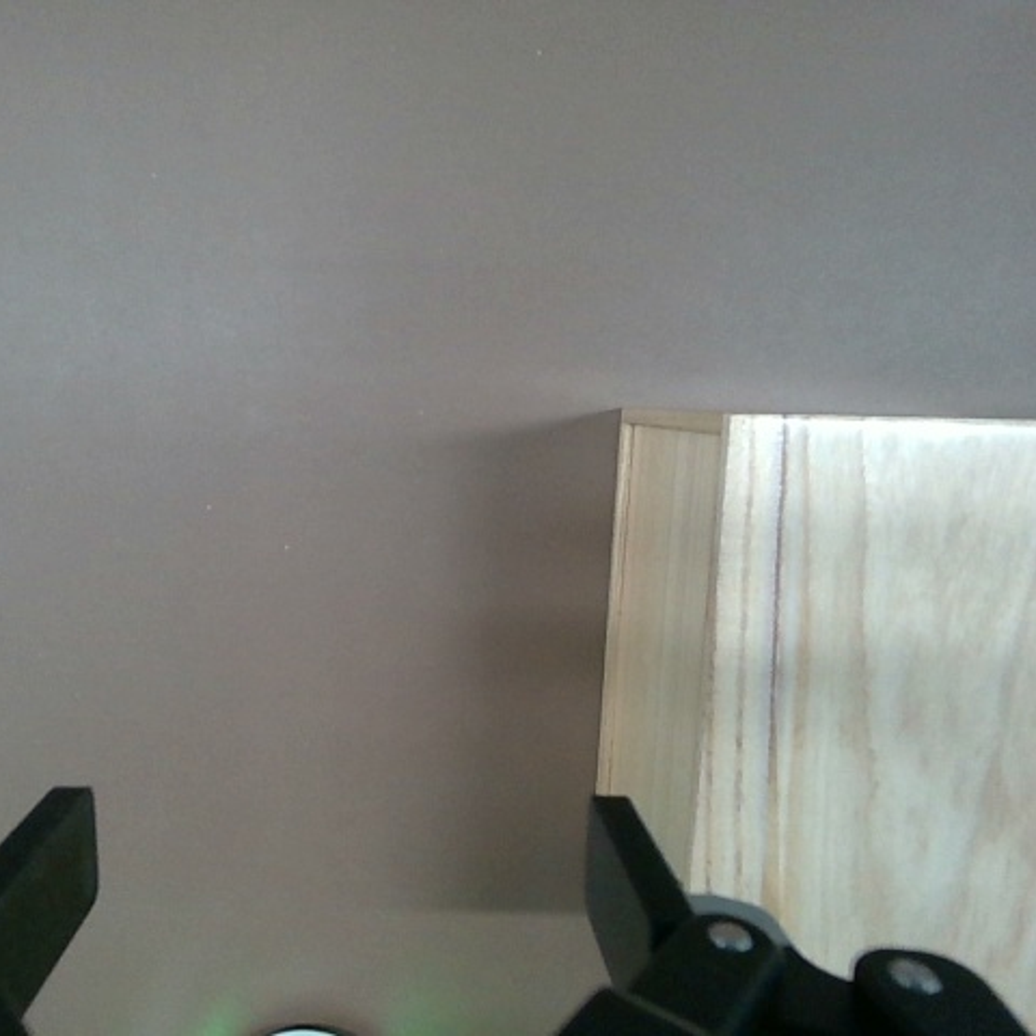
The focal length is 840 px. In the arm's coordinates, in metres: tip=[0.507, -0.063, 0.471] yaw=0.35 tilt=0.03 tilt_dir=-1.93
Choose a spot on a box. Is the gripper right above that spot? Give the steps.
Box: at (842, 691)
Where the gripper would land: (393, 541)
Error right in the picture ≈ 0.238 m
Error up in the picture ≈ -0.058 m
Picture right, in the arm's axes = (cos(yaw), sin(yaw)) = (cos(0.35), sin(0.35)) = (0.939, 0.343)
Picture up, in the arm's axes = (-sin(yaw), cos(yaw)) = (-0.343, 0.939)
Move = error right * picture right + error up * picture up = 0.238 * (0.939, 0.343) + (-0.058) * (-0.343, 0.939) = (0.243, 0.027) m
New position = tip + move = (0.507, -0.063) + (0.243, 0.027) = (0.750, -0.036) m
Length of the move = sqrt(0.243^2 + 0.027^2) = 0.244 m
Lined up (within 0.02 m)? 0.244 >= 0.02, so no
